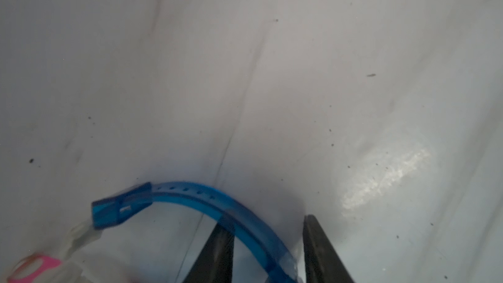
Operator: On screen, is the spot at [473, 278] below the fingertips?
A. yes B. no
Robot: A. yes
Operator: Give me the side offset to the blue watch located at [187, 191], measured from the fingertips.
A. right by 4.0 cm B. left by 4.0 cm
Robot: B. left by 4.0 cm
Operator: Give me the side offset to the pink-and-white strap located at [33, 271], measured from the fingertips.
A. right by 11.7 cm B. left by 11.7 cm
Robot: B. left by 11.7 cm
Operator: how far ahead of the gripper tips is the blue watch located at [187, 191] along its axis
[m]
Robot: 0.006 m
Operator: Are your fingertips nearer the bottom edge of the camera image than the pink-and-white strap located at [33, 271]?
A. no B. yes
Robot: A. no
